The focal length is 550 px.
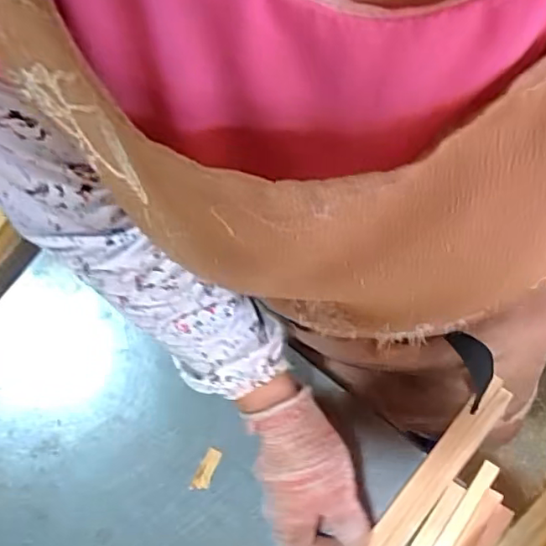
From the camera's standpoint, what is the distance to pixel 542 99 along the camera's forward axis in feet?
0.599

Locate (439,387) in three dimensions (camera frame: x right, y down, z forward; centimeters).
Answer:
(18.8, 13.1, 58.2)

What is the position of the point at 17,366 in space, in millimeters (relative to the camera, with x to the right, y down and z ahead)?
(-250, 109, 631)

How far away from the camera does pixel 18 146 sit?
0.314 metres

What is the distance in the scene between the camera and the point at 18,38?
22.5cm

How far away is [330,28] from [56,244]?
26.8cm

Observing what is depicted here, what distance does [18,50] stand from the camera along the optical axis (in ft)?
0.755

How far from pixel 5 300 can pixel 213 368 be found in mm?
352

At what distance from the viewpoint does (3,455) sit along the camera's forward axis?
0.578 metres

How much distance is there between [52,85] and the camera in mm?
238

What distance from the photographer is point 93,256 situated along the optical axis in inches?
15.73

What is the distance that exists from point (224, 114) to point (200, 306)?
0.225 metres

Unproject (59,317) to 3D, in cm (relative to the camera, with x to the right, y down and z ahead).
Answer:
(-21.4, 6.0, 65.4)

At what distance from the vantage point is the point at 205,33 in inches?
7.44

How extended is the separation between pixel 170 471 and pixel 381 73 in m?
0.456

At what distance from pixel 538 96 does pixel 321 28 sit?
7.2 cm

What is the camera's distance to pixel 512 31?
16.2 cm
